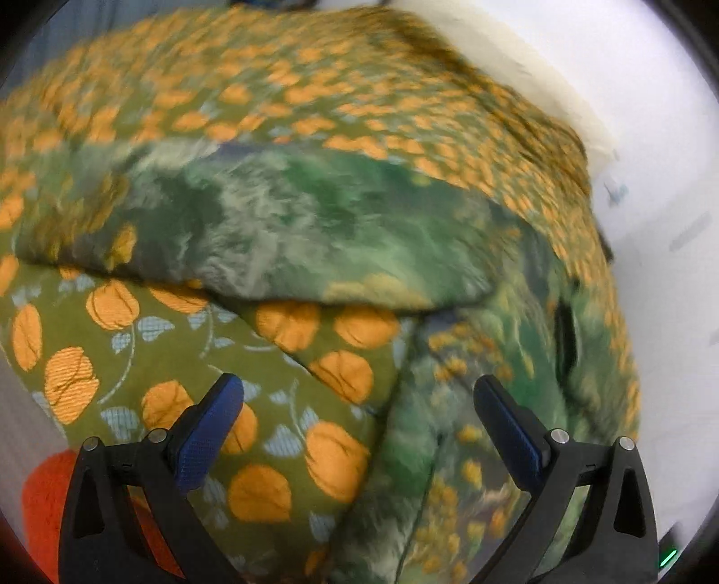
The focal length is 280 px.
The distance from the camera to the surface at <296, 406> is 15.8 cm.
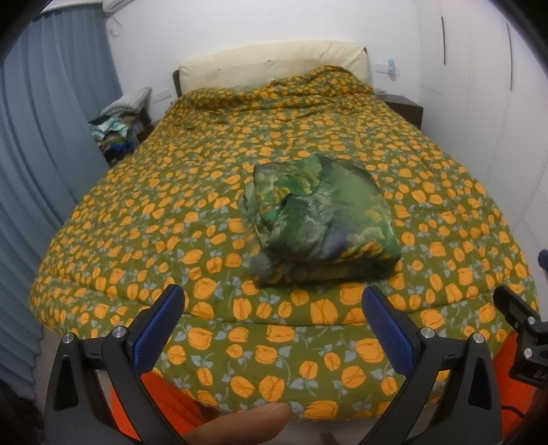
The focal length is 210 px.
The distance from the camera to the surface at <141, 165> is 95.1 cm.
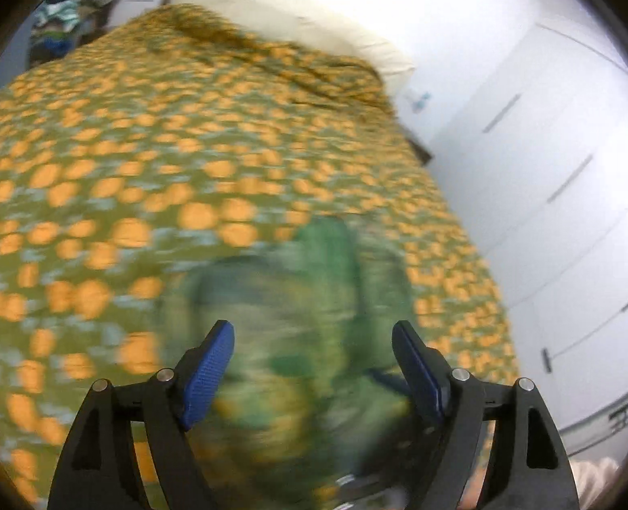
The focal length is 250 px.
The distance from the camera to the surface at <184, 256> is 26.6 cm.
